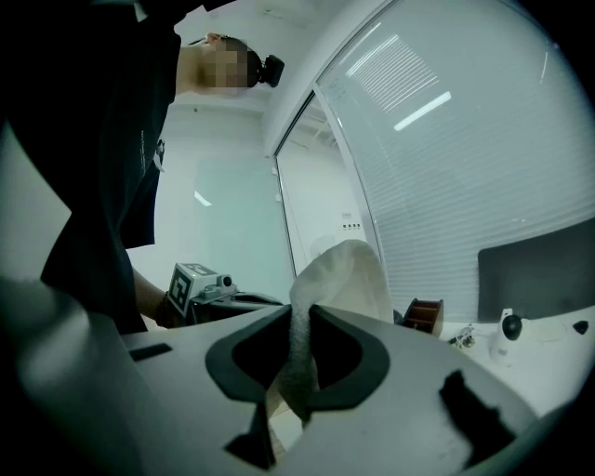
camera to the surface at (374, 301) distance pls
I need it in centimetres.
About 12.7 cm.
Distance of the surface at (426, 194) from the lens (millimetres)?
Looks like 406 mm.
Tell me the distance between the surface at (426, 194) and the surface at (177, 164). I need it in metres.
They're about 2.094 m apart.
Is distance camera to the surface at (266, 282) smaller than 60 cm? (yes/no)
no
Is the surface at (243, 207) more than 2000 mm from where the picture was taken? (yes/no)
no
